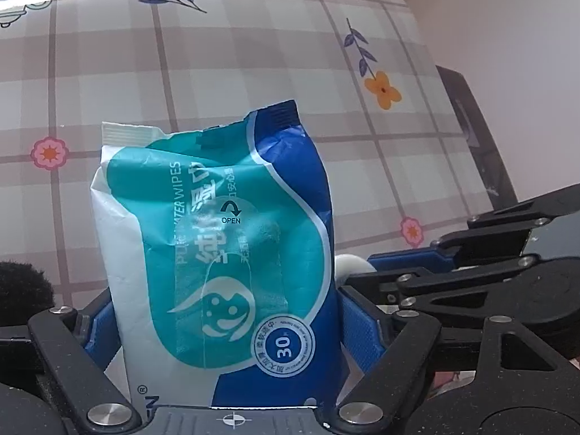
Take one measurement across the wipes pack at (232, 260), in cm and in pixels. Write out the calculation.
Actual size ~ 6.8 cm
Edge pixels: (108, 276), (331, 249)
Apparent size = sqrt((331 - 108)**2 + (276 - 249)**2) = 225 px
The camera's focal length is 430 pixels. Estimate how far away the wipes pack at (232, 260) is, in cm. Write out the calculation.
Distance = focal length * actual size / apparent size = 430 * 6.8 / 225 = 13.0 cm
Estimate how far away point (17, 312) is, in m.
0.116
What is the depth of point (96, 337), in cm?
9.8
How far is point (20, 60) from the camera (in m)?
0.230
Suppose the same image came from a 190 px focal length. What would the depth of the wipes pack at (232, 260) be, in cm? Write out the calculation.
Distance = focal length * actual size / apparent size = 190 * 6.8 / 225 = 5.7 cm
